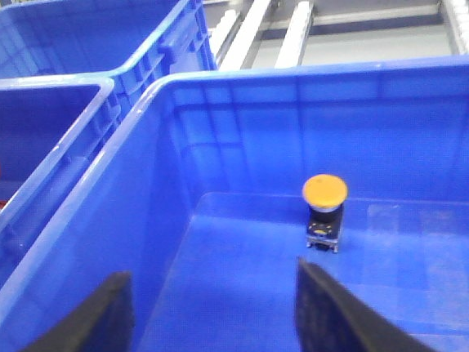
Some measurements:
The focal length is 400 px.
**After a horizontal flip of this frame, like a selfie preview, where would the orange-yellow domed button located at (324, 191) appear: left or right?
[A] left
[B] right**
[A] left

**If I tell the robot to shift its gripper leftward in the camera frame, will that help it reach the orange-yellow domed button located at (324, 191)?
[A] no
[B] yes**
[A] no

